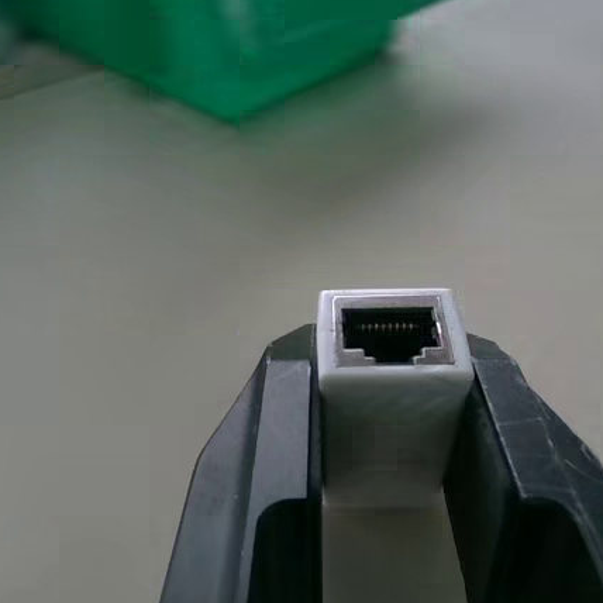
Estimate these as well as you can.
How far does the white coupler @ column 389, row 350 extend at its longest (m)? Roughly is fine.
It's 0.03 m long.
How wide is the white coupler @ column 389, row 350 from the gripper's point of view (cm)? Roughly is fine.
About 2 cm.
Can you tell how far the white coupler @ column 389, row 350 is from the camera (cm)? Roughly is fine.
Its depth is about 8 cm.
